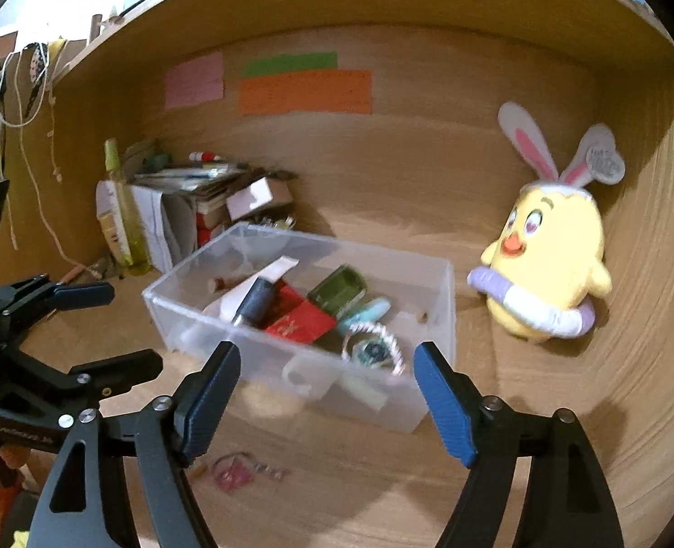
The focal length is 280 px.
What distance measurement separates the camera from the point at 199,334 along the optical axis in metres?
0.210

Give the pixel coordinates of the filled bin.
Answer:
[439,337]

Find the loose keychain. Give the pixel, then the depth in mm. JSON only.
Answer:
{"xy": [230, 471], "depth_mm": 156}

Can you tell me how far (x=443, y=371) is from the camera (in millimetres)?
91

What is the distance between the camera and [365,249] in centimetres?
29.7

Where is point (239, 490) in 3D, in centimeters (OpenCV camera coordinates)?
(-6.7, 15.3, 14.5)

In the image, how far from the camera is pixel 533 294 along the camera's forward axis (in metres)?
0.215

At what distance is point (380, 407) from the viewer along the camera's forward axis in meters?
0.183

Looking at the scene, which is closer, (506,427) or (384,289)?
(506,427)

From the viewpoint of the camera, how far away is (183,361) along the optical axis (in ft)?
0.793

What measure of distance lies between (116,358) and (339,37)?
413 mm

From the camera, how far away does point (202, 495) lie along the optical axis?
5.33 inches

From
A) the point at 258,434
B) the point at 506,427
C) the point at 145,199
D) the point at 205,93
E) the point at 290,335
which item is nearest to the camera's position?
the point at 506,427

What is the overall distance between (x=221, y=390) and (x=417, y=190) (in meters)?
0.351

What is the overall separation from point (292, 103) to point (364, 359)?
348 millimetres

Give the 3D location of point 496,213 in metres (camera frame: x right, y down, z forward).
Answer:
(0.223, -0.084, 0.339)

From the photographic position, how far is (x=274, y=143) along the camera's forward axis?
0.385m

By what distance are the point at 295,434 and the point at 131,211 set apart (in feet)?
1.227

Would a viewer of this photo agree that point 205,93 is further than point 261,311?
Yes
